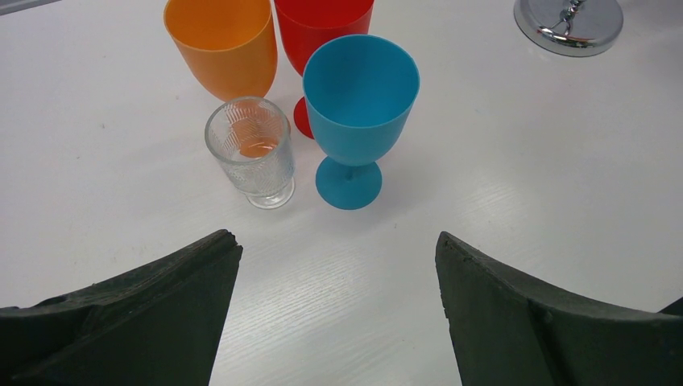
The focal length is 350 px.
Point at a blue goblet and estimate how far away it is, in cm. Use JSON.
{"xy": [360, 96], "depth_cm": 30.5}
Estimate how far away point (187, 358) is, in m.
0.103
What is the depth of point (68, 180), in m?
0.386
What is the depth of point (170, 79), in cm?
44.6
